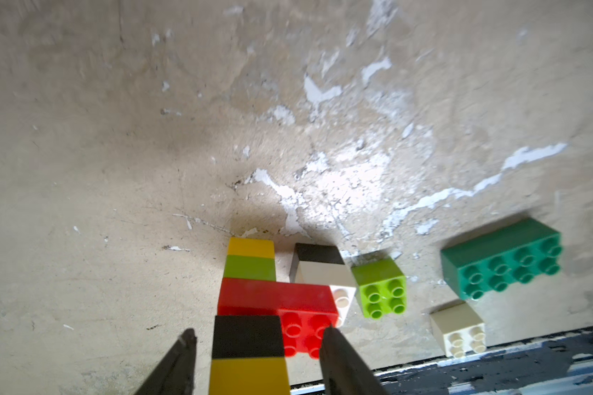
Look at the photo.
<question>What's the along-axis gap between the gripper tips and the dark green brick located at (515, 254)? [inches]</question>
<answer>approx. 2.6 in</answer>
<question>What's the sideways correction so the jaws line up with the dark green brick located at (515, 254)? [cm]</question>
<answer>16.8 cm right</answer>
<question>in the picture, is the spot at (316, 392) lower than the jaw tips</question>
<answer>yes</answer>
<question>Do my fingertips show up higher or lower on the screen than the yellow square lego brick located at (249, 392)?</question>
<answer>higher</answer>
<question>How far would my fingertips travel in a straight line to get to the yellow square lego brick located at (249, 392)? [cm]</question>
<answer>approx. 1.7 cm</answer>
